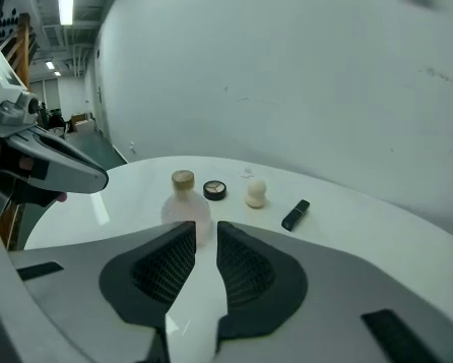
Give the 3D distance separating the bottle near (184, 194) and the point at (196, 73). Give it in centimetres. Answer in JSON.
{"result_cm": 56.0}
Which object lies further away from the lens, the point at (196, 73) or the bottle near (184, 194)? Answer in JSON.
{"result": "point at (196, 73)"}
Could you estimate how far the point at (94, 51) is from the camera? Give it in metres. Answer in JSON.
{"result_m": 1.959}
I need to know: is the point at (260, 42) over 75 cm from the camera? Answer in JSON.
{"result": false}
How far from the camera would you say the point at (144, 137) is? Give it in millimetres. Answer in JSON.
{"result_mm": 1109}
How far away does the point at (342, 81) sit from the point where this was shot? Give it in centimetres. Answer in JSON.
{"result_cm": 26.8}
